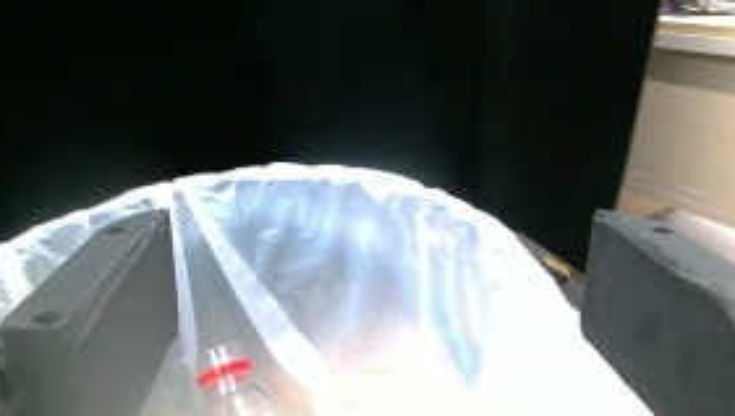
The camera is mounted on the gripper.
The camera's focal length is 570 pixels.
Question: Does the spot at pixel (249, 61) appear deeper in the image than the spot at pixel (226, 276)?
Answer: yes

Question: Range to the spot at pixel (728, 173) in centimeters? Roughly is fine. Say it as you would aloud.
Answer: one hundred fifty-five centimetres

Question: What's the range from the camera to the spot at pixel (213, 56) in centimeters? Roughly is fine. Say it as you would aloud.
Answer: one hundred twenty-four centimetres

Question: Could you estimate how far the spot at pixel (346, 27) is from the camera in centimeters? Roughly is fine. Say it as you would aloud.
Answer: one hundred forty centimetres

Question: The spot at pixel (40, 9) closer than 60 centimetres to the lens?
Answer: no

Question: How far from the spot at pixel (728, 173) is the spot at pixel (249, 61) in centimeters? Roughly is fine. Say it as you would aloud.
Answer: one hundred twenty-seven centimetres

